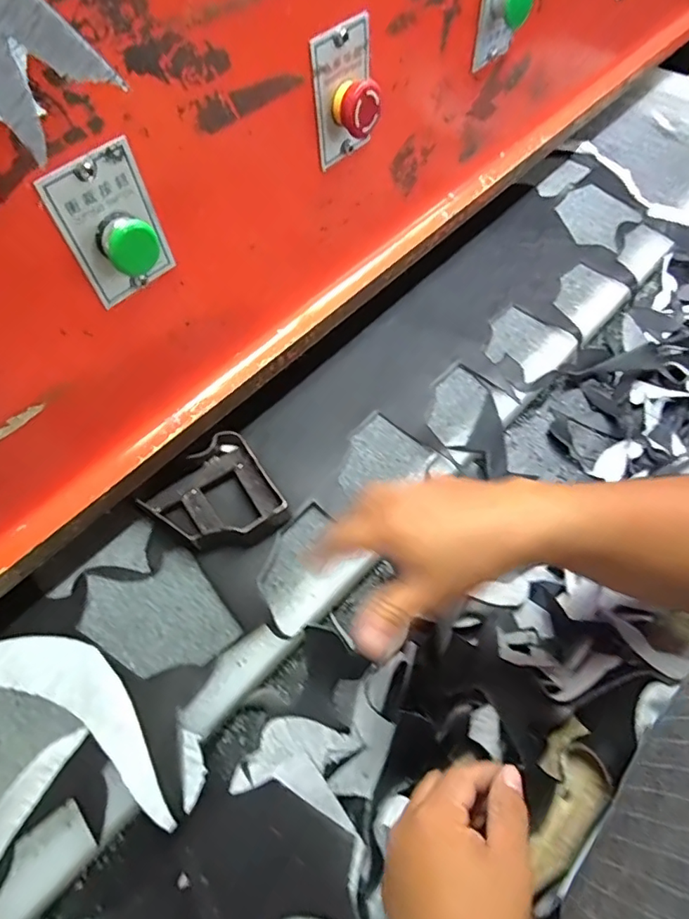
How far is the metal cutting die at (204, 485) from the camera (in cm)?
47.8
